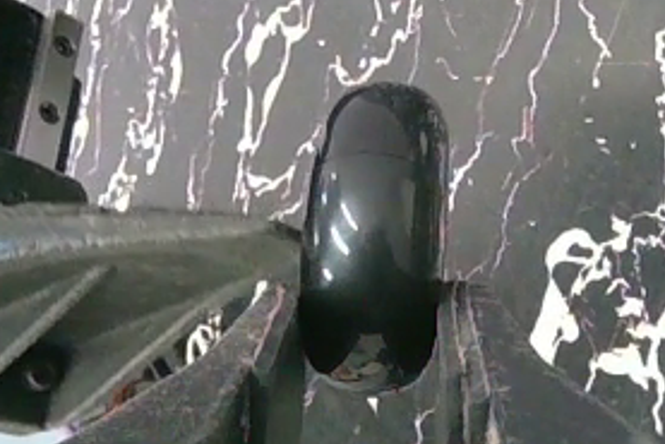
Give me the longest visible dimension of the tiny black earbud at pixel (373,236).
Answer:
45 millimetres
